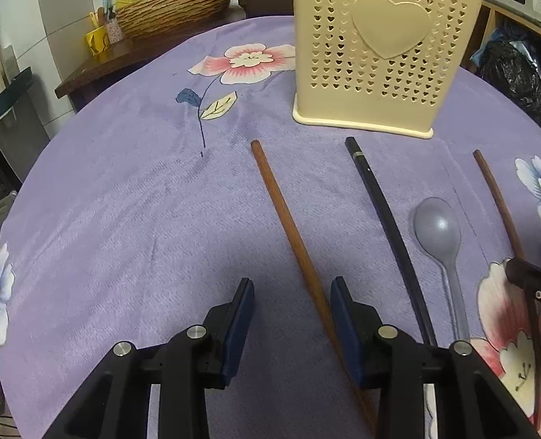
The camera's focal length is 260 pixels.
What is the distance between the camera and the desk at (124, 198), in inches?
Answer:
6.7 inches
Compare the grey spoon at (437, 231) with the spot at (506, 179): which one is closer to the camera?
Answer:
The grey spoon at (437, 231)
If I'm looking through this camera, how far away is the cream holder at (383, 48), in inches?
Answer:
5.4 inches
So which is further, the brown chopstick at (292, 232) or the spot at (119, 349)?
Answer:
The brown chopstick at (292, 232)
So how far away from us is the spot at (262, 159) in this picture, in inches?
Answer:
7.1 inches
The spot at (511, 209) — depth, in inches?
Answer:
5.7 inches
